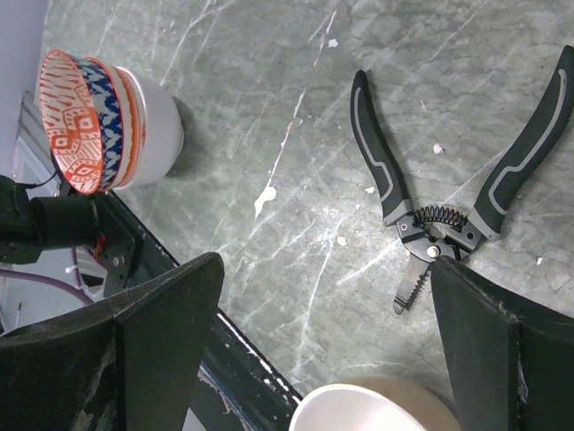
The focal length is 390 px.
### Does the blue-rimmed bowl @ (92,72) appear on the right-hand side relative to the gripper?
No.

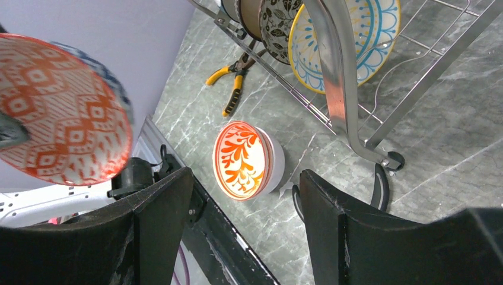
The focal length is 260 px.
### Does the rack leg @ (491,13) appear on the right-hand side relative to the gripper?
Yes.

